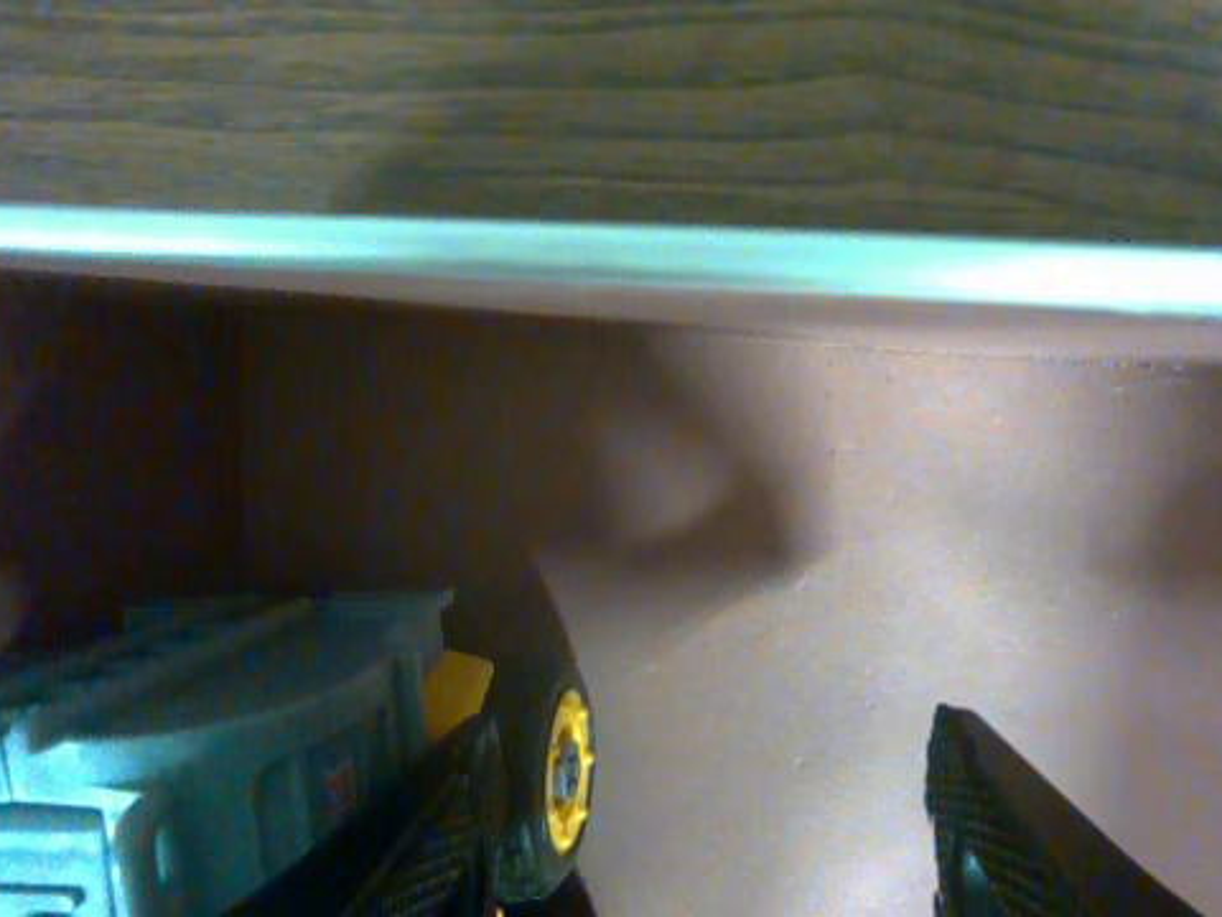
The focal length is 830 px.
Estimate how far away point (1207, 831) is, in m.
0.121
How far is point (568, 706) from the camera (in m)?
0.125
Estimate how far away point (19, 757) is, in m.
0.072
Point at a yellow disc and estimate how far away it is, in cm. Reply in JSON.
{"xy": [568, 762], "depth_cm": 12.2}
